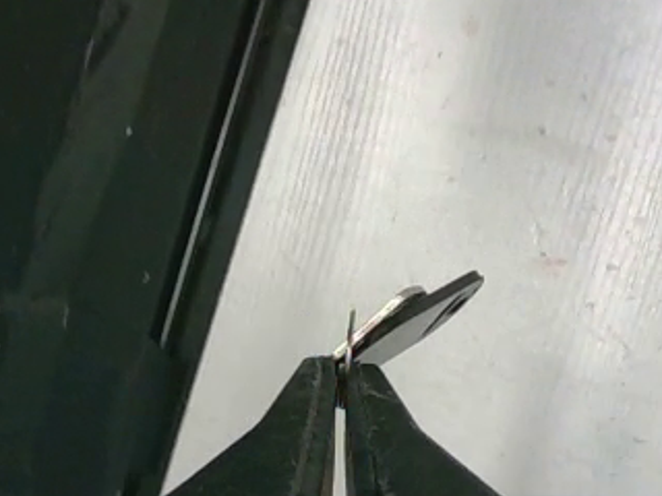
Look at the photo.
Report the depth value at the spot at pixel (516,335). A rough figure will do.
I'd say 320 mm.
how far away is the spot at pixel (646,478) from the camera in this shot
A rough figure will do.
Estimated at 308 mm.
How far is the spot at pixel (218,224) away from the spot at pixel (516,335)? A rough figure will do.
Around 132 mm.
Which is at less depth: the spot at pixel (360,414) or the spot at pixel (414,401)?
The spot at pixel (360,414) is the nearer one.
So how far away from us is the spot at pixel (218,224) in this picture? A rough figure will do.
I'd say 348 mm.
